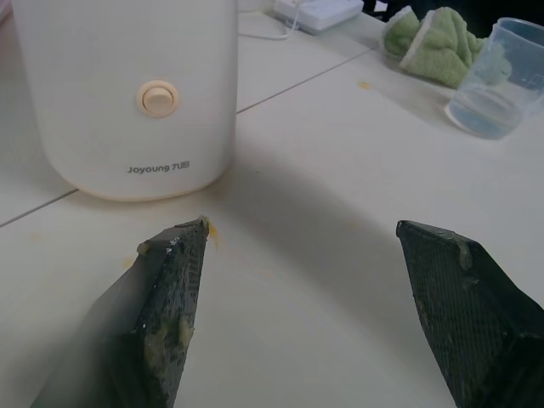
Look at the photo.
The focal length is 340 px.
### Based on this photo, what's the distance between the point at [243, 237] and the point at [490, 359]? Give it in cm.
about 17.6 cm

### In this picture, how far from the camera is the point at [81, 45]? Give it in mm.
about 154 mm

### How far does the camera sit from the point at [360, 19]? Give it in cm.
about 60.3 cm

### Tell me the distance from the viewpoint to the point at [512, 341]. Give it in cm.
about 5.6 cm

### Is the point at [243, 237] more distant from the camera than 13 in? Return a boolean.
false

